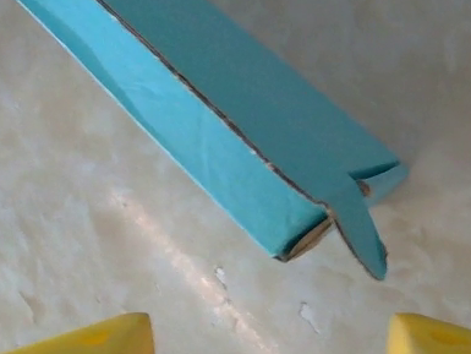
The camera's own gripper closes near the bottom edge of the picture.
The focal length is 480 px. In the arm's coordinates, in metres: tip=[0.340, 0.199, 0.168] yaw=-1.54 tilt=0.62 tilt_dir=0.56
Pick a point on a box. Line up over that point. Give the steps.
Box: at (158, 65)
Spot straight below the gripper: (375, 247)
Gap right in the picture ≈ -0.036 m
Gap up in the picture ≈ 0.061 m
Picture right, in the arm's axes = (cos(yaw), sin(yaw)) = (cos(-1.54), sin(-1.54)) = (0.031, -1.000)
Picture up, in the arm's axes = (-sin(yaw), cos(yaw)) = (1.000, 0.031)
Move = gap right · picture right + gap up · picture up = -0.036 · (0.031, -1.000) + 0.061 · (1.000, 0.031) = (0.060, 0.038) m
New position = tip + move = (0.340, 0.199) + (0.060, 0.038) = (0.400, 0.237) m
Distance to move = √(0.060² + 0.038²) = 0.071 m
Lined up already (within 0.02 m)? 0.071 ≥ 0.02, so no
